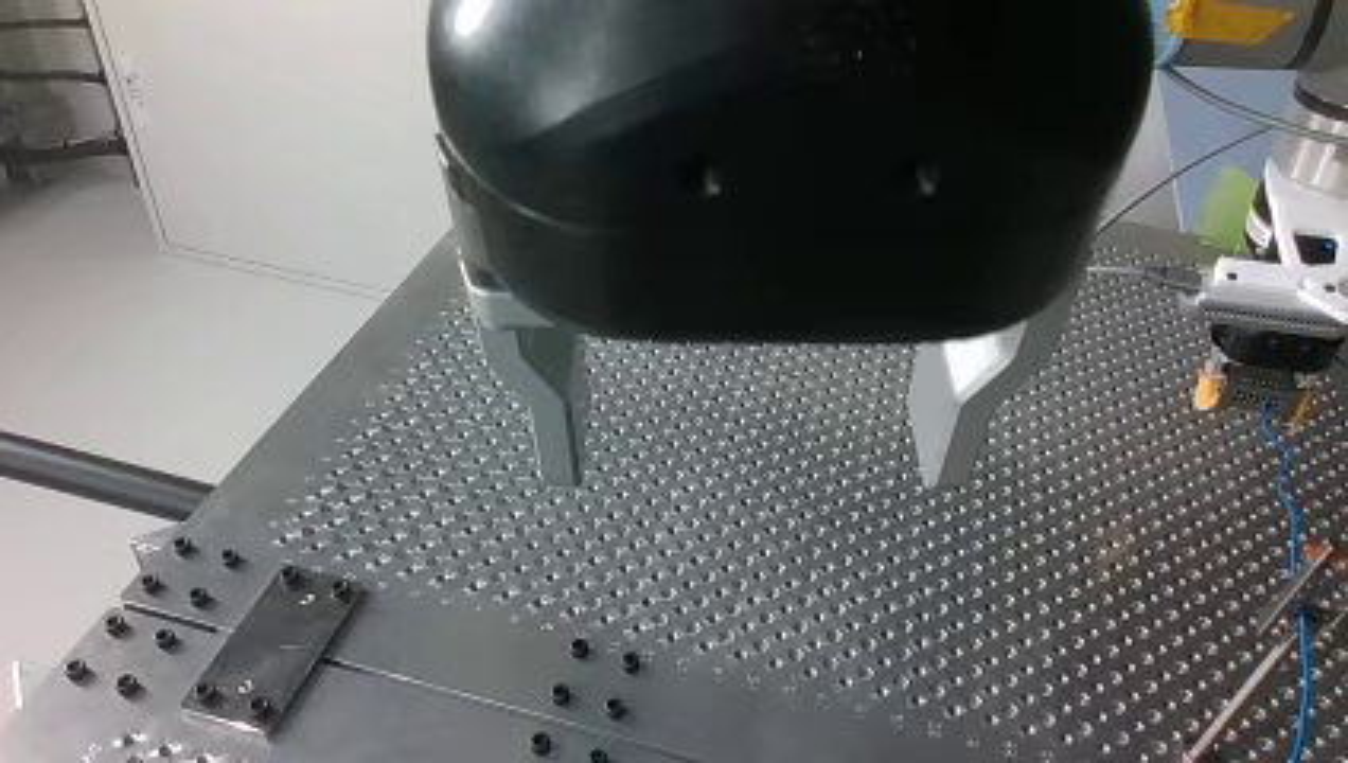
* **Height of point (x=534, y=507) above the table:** 0.0 cm
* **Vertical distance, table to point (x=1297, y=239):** 21.6 cm
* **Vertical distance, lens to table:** 45.2 cm
